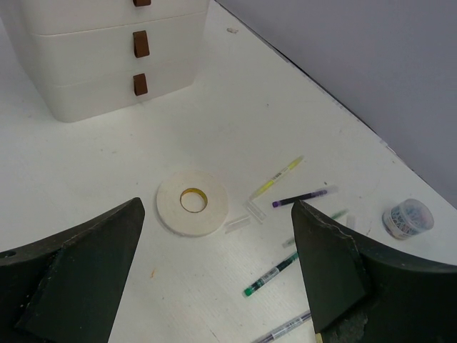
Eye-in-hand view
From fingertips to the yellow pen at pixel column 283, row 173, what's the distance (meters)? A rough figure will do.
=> about 0.37 m
